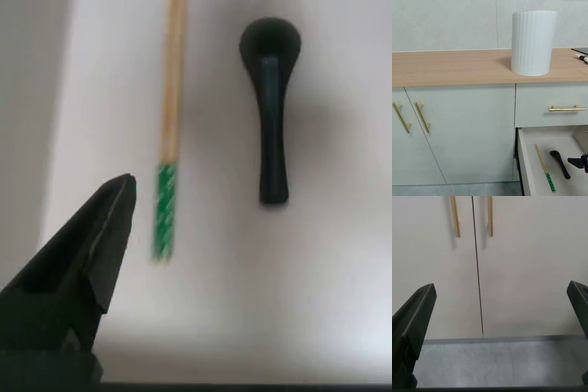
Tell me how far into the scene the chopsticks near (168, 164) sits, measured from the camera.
Looking through the camera, the chopsticks near (168, 164) is about 27.8 centimetres away.

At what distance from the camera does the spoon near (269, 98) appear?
The spoon near (269, 98) sits 25.5 centimetres from the camera.

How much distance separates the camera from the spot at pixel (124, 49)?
The spot at pixel (124, 49) lies at roughly 29.3 centimetres from the camera.

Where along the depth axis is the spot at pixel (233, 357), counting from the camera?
The distance between the lens and the spot at pixel (233, 357) is 26.3 centimetres.

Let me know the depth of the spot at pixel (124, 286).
The spot at pixel (124, 286) has a depth from the camera of 28.3 centimetres.

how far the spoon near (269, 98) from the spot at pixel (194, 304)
The 3D distance between the spoon near (269, 98) and the spot at pixel (194, 304) comes to 16.3 centimetres.

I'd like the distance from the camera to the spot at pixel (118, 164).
The camera sees the spot at pixel (118, 164) at a depth of 28.9 centimetres.

